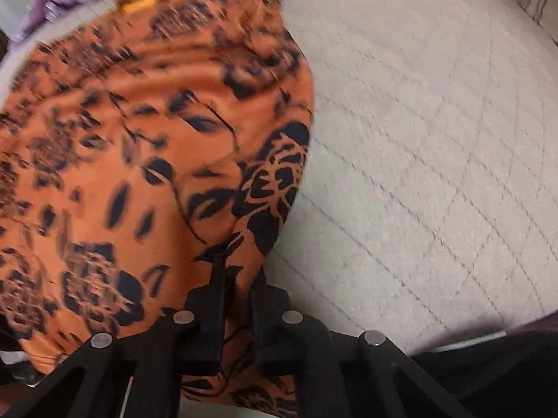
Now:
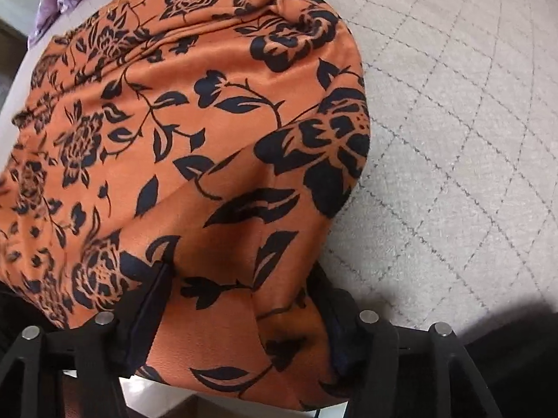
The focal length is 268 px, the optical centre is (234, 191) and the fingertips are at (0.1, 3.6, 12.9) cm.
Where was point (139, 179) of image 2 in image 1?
[108, 183]
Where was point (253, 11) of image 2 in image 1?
[228, 44]
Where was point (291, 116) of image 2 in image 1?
[246, 140]
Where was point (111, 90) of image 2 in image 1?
[90, 101]
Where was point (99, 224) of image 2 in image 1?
[68, 226]
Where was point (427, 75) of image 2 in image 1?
[379, 108]
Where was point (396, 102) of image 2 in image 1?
[348, 131]
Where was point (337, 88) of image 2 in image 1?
[290, 121]
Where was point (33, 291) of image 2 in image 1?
out of view
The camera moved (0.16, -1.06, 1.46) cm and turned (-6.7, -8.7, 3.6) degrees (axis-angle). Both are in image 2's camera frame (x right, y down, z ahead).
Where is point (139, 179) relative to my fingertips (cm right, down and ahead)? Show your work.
In image 1: (108, 183)
Lens distortion: too large to triangulate
Depth by eye: about 16.6 cm
Right of the camera: about -6.2 cm
Down from the camera: about -0.8 cm
From the fingertips = (right, down, depth) - fingertips = (-6.2, -0.8, 16.6) - (0.1, 3.6, 12.9) = (-6.3, -4.4, 3.7) cm
Between the fingers? no
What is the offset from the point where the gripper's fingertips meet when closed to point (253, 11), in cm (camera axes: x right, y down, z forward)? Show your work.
In image 1: (228, 44)
Lens distortion: too large to triangulate
Depth by eye: about 17.2 cm
Right of the camera: about 1.4 cm
Down from the camera: about -13.8 cm
From the fingertips = (right, down, depth) - fingertips = (1.4, -13.8, 17.2) - (0.1, 3.6, 12.9) = (1.3, -17.4, 4.3) cm
Between the fingers? no
